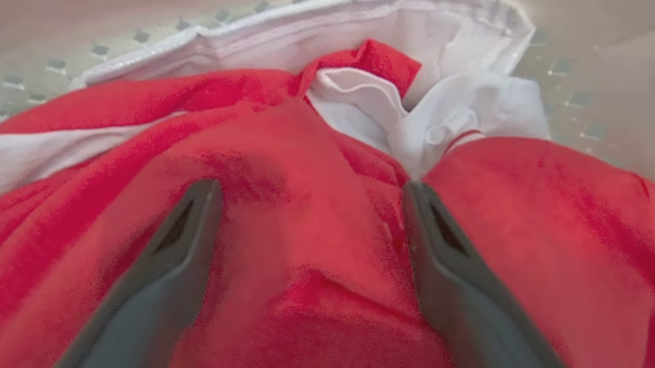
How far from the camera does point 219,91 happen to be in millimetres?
133

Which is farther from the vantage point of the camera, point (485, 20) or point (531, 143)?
point (485, 20)

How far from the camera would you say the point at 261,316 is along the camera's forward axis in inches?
3.46

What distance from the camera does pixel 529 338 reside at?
7.0cm

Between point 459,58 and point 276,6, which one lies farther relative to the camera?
point 459,58

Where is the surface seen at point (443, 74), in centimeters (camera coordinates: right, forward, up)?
(4.2, 16.7, 4.0)

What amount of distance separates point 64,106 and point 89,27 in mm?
22

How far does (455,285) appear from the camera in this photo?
80mm

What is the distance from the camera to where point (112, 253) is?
93 millimetres

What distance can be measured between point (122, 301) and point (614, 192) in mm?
127

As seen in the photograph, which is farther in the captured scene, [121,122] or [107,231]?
[121,122]

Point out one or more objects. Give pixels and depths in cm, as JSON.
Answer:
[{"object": "plain white liner cloth", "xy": [447, 34], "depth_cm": 16.2}]

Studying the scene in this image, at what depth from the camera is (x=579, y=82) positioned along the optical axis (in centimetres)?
15.6

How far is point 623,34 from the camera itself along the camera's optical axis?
5.41 inches

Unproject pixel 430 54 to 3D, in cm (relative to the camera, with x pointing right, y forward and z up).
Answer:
(3.8, 16.7, 4.7)

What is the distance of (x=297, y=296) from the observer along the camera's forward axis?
8.7cm

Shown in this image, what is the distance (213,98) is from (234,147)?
0.120ft

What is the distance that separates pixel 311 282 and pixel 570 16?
0.12 meters
